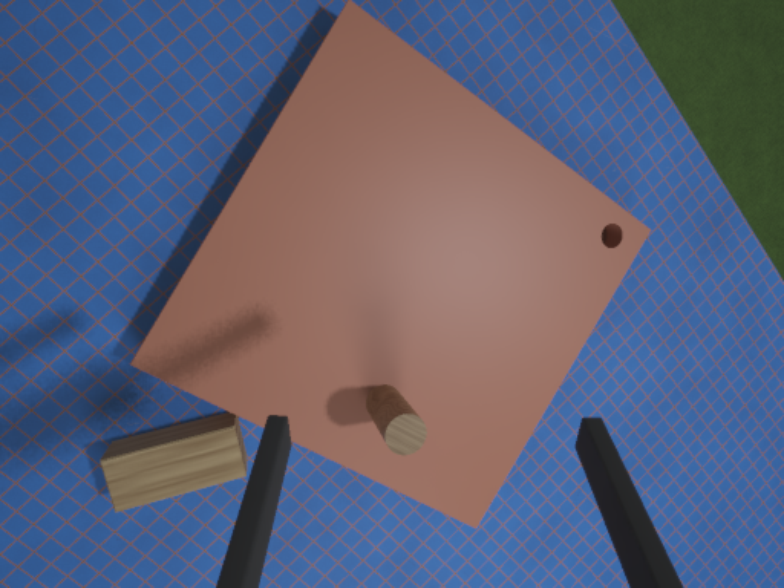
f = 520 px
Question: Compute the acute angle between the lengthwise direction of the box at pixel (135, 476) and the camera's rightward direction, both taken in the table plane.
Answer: 10 degrees

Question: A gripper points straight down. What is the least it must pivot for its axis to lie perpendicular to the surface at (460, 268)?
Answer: 0 degrees

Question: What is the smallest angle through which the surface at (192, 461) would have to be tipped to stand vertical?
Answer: 90 degrees

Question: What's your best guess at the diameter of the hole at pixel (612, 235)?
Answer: 14 mm

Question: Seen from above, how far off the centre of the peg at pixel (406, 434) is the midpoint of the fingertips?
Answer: 47 mm

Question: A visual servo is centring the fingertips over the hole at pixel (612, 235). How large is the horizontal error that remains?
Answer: 161 mm

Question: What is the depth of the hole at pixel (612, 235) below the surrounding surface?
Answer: 14 mm

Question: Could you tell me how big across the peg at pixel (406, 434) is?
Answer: 20 mm

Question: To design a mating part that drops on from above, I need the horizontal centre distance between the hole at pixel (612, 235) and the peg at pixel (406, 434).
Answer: 160 mm

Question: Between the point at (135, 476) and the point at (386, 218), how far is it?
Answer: 176 mm

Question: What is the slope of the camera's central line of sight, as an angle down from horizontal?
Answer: 74 degrees

